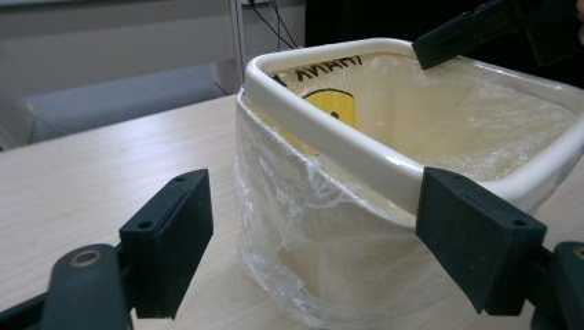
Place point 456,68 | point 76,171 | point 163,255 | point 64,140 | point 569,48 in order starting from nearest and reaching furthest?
point 163,255 → point 569,48 → point 456,68 → point 76,171 → point 64,140

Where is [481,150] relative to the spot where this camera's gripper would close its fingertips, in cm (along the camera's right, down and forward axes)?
(12.7, -1.8, 10.1)

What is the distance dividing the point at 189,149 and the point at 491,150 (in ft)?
1.100

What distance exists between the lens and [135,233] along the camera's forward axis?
0.067 metres

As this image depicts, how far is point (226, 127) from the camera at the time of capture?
44.3 cm

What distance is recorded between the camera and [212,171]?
1.184ft

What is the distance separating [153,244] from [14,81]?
5.722 ft

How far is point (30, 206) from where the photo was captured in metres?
0.312

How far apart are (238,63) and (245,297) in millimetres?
1595

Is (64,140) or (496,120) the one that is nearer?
(496,120)

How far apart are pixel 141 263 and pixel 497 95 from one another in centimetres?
23.5

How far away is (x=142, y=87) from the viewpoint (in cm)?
213.3

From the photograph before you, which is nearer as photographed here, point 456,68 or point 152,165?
point 456,68

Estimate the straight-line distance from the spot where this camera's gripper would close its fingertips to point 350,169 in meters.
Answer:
0.026

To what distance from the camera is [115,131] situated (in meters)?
0.435

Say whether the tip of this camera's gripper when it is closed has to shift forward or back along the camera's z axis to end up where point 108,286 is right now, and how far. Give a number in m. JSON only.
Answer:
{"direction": "back", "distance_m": 0.059}

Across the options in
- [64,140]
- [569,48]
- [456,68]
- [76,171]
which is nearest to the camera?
[569,48]

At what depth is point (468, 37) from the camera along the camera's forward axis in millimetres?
204

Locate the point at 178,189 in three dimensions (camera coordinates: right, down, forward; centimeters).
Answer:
(-3.4, 0.7, 8.8)

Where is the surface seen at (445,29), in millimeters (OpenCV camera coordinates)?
(110, -97, 212)

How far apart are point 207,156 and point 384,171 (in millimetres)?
307

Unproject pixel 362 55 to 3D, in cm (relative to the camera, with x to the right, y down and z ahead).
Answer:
(5.7, -8.9, 24.1)

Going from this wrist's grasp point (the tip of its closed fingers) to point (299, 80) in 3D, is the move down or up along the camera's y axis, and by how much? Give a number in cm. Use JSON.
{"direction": "up", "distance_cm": 6.9}

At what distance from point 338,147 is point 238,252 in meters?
0.172

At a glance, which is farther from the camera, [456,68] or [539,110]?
[456,68]

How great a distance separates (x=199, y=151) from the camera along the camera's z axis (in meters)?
0.392

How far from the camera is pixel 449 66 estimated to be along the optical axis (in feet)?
0.746
